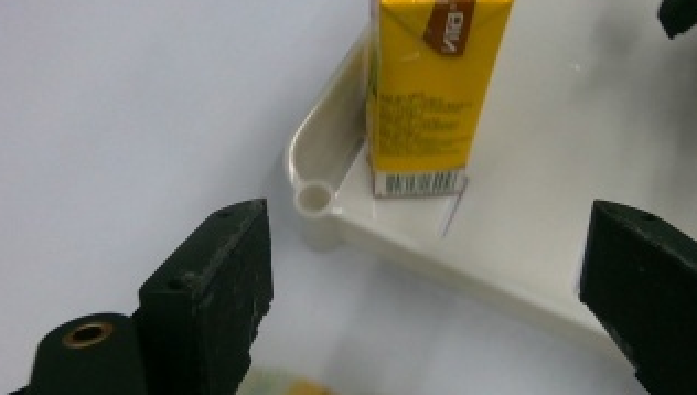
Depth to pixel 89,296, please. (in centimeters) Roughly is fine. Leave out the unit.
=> 21
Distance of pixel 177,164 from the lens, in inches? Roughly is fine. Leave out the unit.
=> 10
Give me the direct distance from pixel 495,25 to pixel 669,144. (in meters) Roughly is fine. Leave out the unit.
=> 0.16
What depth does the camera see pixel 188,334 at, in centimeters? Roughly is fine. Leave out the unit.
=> 7
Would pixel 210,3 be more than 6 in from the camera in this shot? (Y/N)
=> Y
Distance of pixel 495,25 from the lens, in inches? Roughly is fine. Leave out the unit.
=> 6
